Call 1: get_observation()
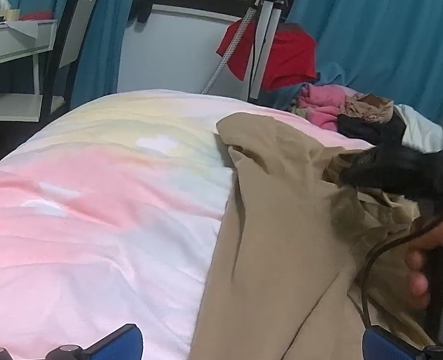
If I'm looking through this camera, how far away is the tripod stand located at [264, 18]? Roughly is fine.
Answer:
1054 mm
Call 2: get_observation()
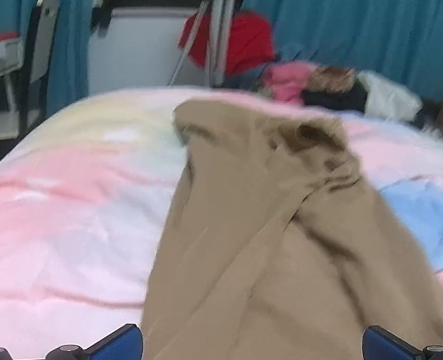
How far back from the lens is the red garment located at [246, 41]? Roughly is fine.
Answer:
1332 mm
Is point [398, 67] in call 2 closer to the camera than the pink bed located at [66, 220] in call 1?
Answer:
No
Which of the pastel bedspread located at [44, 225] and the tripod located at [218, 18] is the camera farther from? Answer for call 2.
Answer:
The tripod
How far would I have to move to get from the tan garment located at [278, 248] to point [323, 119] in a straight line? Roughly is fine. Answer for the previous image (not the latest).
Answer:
1174 mm
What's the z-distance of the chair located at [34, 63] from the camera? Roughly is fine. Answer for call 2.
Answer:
1140 mm
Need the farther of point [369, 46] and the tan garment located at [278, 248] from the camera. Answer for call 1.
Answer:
Point [369, 46]
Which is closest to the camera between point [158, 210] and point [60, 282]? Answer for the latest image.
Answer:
Point [60, 282]
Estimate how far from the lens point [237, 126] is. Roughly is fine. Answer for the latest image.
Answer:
487 mm
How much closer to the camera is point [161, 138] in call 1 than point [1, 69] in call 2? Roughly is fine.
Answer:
839 mm
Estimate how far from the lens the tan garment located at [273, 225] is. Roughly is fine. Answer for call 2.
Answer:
321 mm
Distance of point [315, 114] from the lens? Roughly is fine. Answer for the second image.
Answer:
717 mm
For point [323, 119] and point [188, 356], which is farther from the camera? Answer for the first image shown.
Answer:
Point [323, 119]
